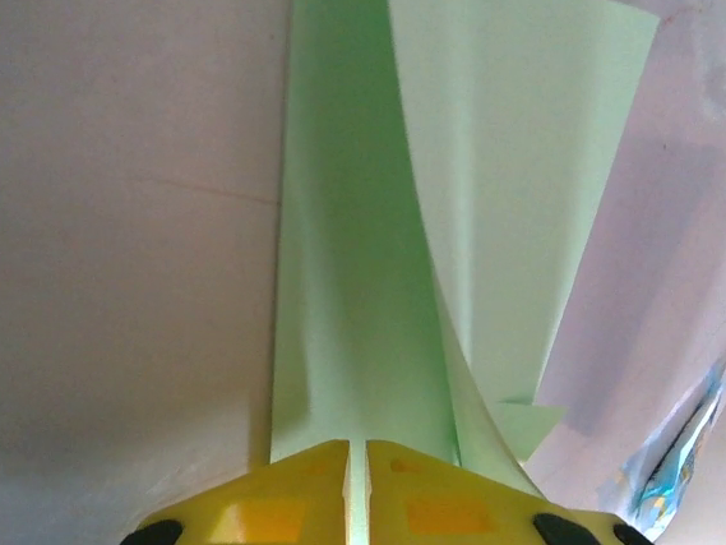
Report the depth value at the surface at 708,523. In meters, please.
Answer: 0.593 m.
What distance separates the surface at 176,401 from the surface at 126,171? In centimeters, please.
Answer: 3.2 cm.
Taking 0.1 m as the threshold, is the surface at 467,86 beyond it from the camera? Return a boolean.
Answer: False
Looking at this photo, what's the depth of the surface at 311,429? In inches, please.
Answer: 3.6 in.
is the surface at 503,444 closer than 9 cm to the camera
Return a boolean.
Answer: False
